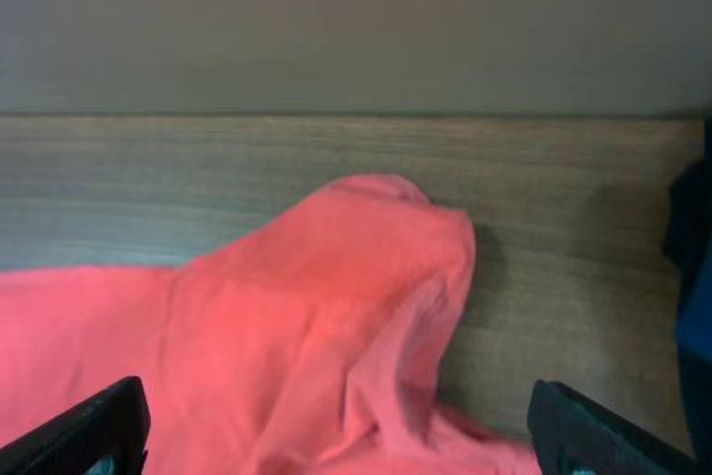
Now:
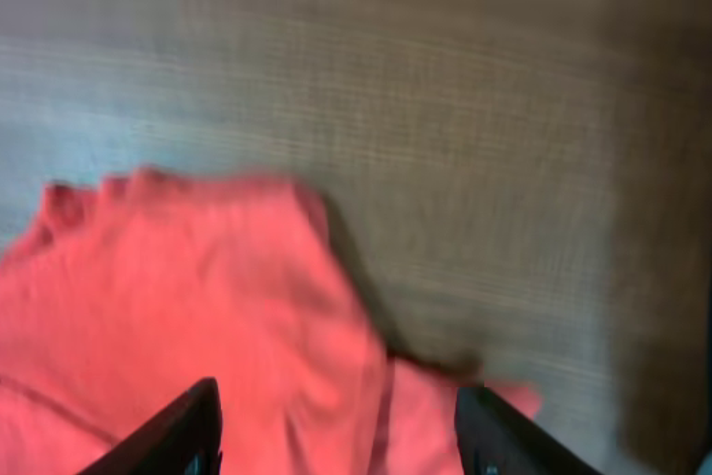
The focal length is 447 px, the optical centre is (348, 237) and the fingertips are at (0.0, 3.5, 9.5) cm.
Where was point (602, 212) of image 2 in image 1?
[599, 367]
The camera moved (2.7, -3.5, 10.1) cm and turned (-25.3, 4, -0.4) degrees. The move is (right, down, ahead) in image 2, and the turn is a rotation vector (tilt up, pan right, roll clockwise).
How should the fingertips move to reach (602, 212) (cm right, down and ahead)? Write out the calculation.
Same point in image 1: (599, 367)
Lens distortion: small
With the camera's turn undone = (599, 367) rotated by (25.3, -4, 0.4) degrees = (553, 166)
Disparity in x = 553 − 602 = -49 px
Pixels from centre = 553 − 348 = 205 px
Depth = (focal length × move right − pixels from centre × move ahead) ÷ disparity = (447 × 2.7 − 205 × 10.1) ÷ (-49) = (1206.9 − 2070.5) ÷ (-49) = -863.6 ÷ (-49) = 17.6 cm
Right of the camera = (x − centre x) × depth ÷ focal length = (602 − 348) × 17.6 ÷ 447 = 10.0 cm
Down from the camera = (y − centre y) × depth ÷ focal length = (212 − 237) × 17.6 ÷ 447 = -1.0 cm
Offset = (right, down, depth) − fingertips = (10.0, -1.0, 17.6) − (0.0, 3.5, 9.5) = (10.0, -4.5, 8.1) cm
Between the fingers? no
